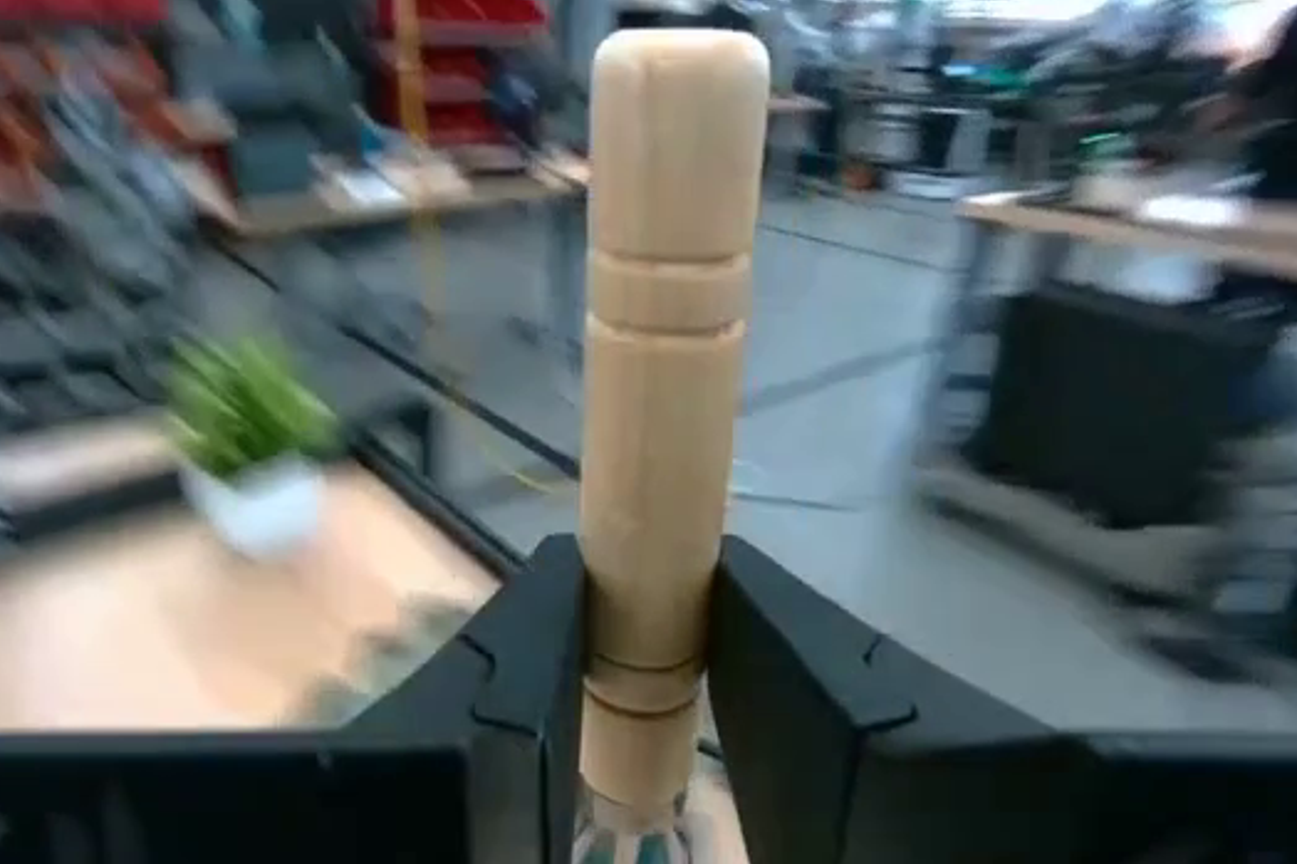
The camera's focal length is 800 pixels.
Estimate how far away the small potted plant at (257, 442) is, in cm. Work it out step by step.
Actual size ≈ 16.1 cm
Endpoints: (245, 339), (270, 553)
Size in the image = √((270 − 245)² + (553 − 339)²) = 215 px
Distance from the camera = focal length × actual size ÷ size in the image = 800 × 16.1 ÷ 215 = 59.9 cm
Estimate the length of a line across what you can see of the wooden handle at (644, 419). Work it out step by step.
Actual size ≈ 1.5 cm
Endpoints: (585, 417), (731, 422)
Size in the image = √((731 − 585)² + (422 − 417)²) = 146 px
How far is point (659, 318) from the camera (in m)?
0.08
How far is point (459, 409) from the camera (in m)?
2.92
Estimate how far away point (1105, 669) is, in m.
1.75
